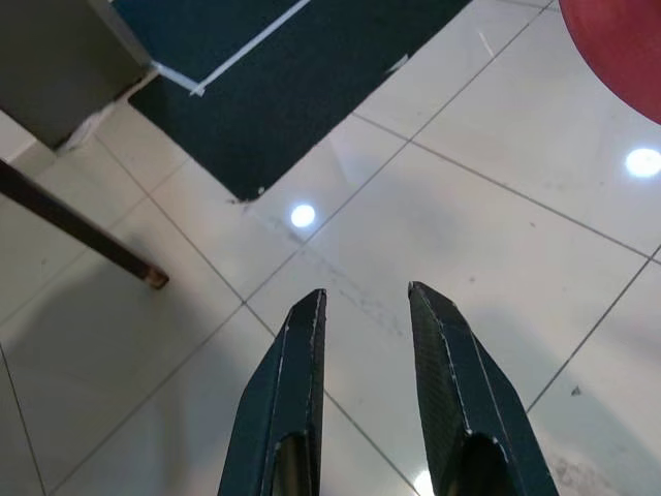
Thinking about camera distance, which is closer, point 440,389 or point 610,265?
point 440,389

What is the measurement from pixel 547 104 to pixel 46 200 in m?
1.014

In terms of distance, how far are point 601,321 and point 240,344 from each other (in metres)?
0.638

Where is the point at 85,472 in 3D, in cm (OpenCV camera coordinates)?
(-48.5, 43.5, 81.5)

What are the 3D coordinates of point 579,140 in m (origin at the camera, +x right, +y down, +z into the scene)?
(0.493, -0.218, 0.848)

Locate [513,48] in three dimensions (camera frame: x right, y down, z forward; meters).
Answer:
(0.437, -0.490, 1.029)

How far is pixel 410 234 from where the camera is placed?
0.852 metres

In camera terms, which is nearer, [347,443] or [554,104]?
[347,443]

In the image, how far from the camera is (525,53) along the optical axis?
100.9 centimetres

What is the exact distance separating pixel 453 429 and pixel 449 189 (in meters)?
0.849

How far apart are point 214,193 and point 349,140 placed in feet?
1.216

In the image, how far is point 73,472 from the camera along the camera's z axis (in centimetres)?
82.0

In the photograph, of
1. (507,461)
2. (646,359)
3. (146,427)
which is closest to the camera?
(507,461)

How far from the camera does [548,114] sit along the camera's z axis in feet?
2.951

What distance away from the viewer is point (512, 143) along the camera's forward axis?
2.921 ft

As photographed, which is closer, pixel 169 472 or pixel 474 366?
pixel 474 366

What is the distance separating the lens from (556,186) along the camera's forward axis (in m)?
0.812

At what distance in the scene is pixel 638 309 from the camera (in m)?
0.653

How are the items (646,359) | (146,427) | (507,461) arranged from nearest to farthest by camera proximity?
(507,461)
(646,359)
(146,427)

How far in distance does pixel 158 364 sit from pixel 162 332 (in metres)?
0.069

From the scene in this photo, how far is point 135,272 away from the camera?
0.906m

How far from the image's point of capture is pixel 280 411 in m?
0.069

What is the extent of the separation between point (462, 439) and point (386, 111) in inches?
41.60
